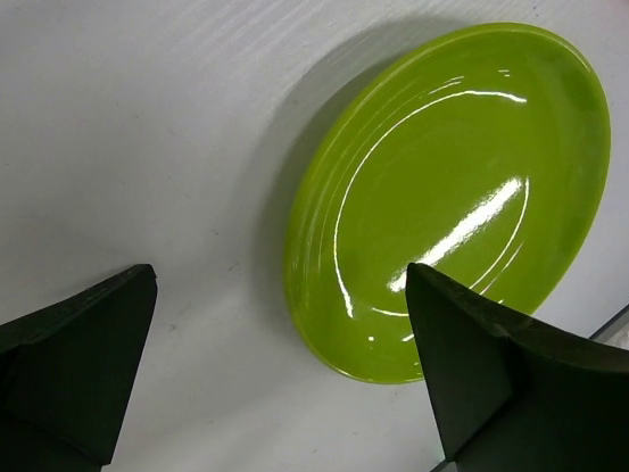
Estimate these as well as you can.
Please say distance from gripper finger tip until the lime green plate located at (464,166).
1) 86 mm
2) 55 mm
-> 1
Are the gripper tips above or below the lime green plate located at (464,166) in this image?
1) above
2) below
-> 2
